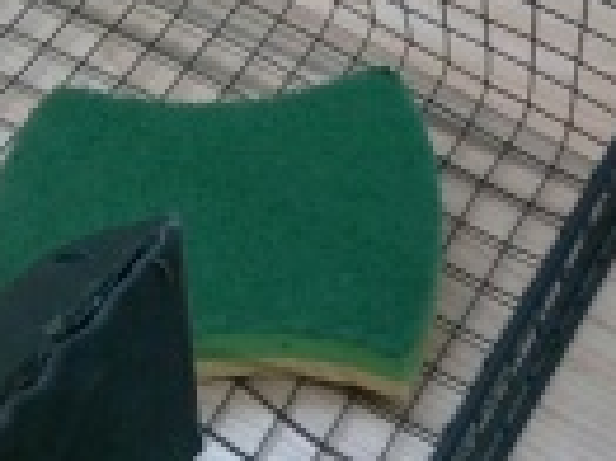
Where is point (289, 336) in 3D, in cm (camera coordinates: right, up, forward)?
(-0.3, -2.2, 22.1)

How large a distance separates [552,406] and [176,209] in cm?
9.5

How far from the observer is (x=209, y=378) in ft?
0.798

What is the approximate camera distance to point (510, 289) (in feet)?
0.806

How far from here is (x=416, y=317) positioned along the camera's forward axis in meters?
0.218

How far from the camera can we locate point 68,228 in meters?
0.238

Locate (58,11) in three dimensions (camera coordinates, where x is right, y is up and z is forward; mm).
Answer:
(-68, 62, 309)

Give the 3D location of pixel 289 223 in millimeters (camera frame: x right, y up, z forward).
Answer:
(-3, 2, 231)

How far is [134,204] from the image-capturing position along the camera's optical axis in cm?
23.9

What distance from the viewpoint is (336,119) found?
242mm

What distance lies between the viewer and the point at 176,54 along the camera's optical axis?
296mm

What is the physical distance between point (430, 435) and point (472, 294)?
0.121ft

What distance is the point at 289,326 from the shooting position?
0.221 meters

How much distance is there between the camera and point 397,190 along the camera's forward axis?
0.756ft
